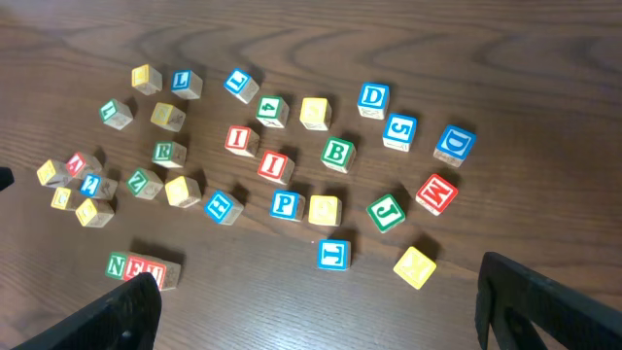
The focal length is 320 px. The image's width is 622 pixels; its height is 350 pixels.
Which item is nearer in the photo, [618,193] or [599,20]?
[618,193]

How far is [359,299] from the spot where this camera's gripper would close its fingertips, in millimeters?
272

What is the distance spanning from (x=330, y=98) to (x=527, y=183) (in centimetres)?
23.9

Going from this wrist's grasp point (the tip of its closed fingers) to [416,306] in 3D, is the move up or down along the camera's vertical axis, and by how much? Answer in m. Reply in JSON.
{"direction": "down", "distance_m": 0.103}

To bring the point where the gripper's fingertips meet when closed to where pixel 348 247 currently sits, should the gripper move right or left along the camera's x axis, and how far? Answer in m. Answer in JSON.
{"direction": "right", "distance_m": 0.042}

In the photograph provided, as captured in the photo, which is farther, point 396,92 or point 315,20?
point 315,20

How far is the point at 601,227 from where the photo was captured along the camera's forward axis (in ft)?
0.97

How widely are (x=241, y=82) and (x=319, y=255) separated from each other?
9.59 inches

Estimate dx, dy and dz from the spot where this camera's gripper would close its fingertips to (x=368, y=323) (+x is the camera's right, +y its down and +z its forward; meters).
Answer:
(0.065, 0.124, 0.238)

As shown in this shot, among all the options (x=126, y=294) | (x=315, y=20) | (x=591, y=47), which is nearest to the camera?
(x=126, y=294)

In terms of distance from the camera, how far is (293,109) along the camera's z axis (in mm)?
419

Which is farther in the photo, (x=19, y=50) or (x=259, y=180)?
(x=19, y=50)

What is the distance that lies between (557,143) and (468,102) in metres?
0.10

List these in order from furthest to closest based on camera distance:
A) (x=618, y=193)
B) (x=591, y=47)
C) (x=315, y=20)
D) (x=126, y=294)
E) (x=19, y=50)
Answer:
(x=19, y=50) → (x=315, y=20) → (x=591, y=47) → (x=618, y=193) → (x=126, y=294)

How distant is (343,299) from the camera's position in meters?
0.35

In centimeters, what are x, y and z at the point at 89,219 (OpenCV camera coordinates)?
(-30.3, 6.3, 43.4)

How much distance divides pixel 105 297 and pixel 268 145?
0.34 m

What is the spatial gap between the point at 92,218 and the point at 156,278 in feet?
0.47

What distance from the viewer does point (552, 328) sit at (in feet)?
0.22

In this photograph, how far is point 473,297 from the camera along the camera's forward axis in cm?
31.2

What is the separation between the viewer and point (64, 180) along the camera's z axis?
19.29 inches

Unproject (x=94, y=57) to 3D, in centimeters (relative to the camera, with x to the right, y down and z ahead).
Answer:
(-37.9, -20.6, 55.4)

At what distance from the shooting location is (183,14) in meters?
0.52

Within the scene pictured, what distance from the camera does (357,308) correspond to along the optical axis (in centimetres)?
34.0

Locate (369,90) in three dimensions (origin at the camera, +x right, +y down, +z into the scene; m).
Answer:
(0.071, -0.095, 0.363)

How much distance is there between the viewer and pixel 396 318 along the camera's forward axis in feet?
1.07

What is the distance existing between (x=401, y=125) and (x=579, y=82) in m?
0.19
